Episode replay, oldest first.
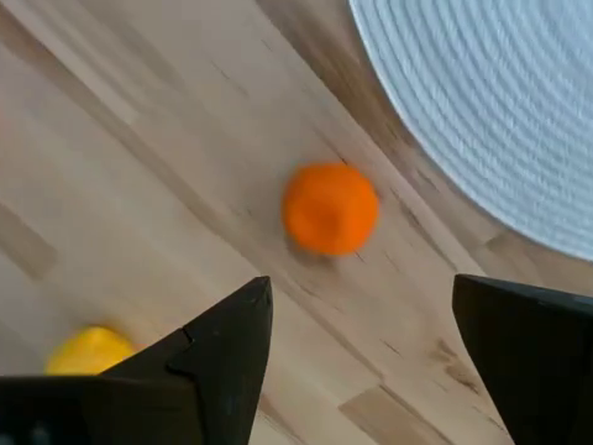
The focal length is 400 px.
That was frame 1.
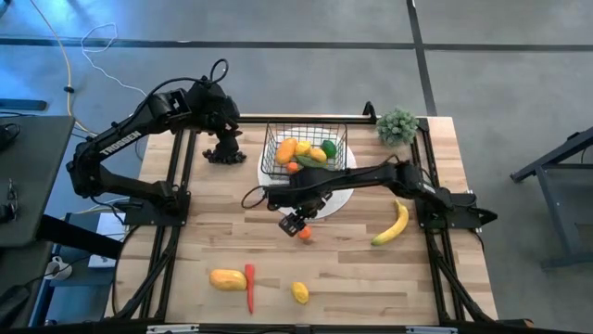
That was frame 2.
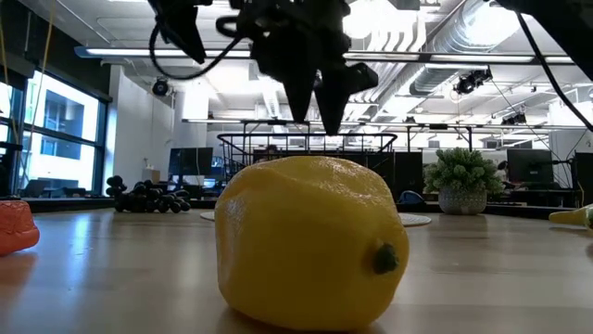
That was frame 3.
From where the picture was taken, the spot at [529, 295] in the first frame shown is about 3.1 inches away.
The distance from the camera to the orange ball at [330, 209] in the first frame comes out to 7.0 inches.
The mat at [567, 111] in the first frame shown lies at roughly 6.7 inches from the camera.
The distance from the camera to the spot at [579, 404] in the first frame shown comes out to 2.3 inches.
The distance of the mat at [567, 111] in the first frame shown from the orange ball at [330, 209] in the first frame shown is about 4.6 inches.
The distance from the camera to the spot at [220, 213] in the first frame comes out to 8.7 inches.
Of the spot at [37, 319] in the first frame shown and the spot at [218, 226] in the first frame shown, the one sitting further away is the spot at [37, 319] in the first frame shown.
